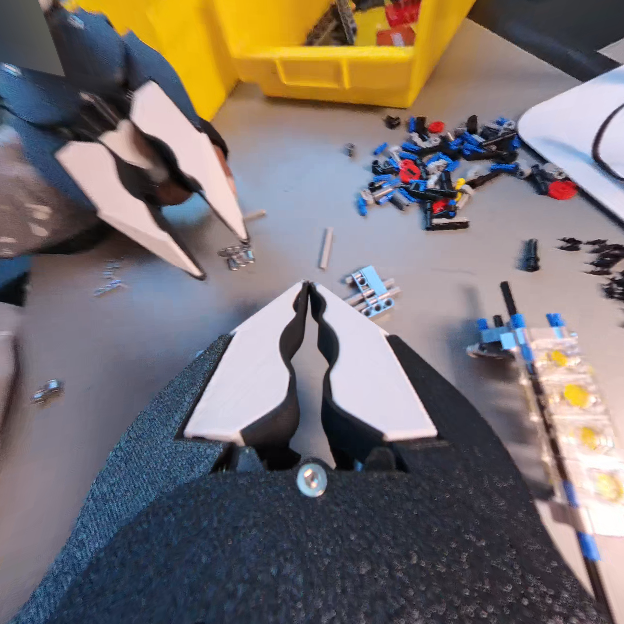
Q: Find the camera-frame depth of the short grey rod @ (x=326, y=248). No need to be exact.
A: 21 centimetres
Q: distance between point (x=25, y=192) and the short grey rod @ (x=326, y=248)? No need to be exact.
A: 28 centimetres
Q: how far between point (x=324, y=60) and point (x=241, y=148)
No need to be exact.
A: 12 centimetres
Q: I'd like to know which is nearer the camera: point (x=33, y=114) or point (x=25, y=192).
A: point (x=33, y=114)
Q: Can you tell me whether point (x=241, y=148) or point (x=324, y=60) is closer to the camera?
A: point (x=324, y=60)
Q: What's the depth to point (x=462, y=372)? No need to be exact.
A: 16 centimetres
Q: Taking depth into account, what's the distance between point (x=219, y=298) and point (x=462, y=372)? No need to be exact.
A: 19 centimetres
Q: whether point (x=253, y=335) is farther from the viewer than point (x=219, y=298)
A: no
